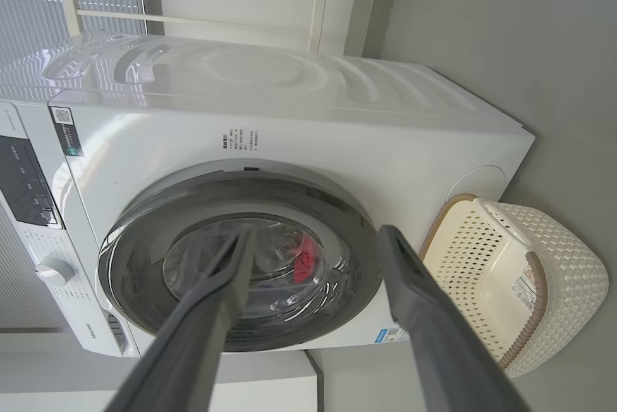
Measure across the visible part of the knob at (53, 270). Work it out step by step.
Real size ≈ 5.4 cm
Edges: (42, 260), (67, 282)
Apparent size = √((67 - 42)² + (282 - 260)²) = 33 px
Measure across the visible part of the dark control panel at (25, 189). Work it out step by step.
Real size ≈ 14.5 cm
Edges: (0, 135), (43, 226)
Apparent size = √((43 - 0)² + (226 - 135)²) = 101 px
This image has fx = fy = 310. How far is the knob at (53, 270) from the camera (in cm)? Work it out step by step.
Distance from the camera = focal length · real size / apparent size = 310 · 5.4 / 33 = 50.7 cm
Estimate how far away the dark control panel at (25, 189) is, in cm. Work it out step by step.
Distance from the camera = focal length · real size / apparent size = 310 · 14.5 / 101 = 44.5 cm
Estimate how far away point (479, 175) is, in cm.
51.6
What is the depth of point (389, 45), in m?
1.076
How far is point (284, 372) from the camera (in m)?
1.992
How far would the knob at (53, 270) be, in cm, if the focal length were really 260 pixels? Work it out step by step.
Distance from the camera = focal length · real size / apparent size = 260 · 5.4 / 33 = 42.5 cm
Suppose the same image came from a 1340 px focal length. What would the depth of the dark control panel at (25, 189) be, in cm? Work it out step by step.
Distance from the camera = focal length · real size / apparent size = 1340 · 14.5 / 101 = 192.4 cm
